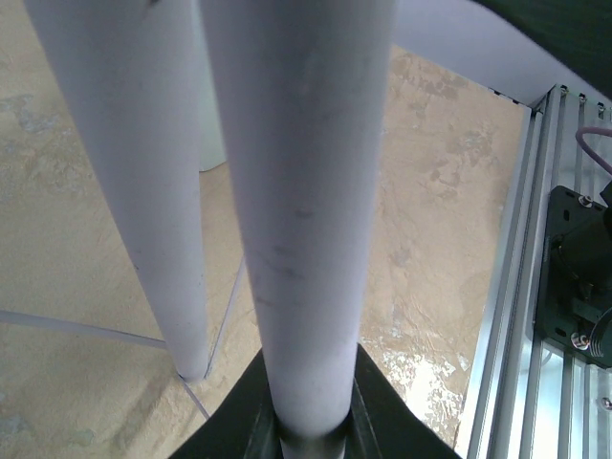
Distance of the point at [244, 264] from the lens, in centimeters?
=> It's roughly 31.1 cm from the lens.
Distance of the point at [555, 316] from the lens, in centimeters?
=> It's roughly 33.6 cm from the lens.
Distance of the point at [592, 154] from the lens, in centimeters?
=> It's roughly 48.8 cm from the lens.
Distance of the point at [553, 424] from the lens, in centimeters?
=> It's roughly 29.4 cm from the lens.
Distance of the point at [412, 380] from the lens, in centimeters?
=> It's roughly 28.9 cm from the lens.
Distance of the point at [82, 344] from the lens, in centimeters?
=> It's roughly 25.5 cm from the lens.
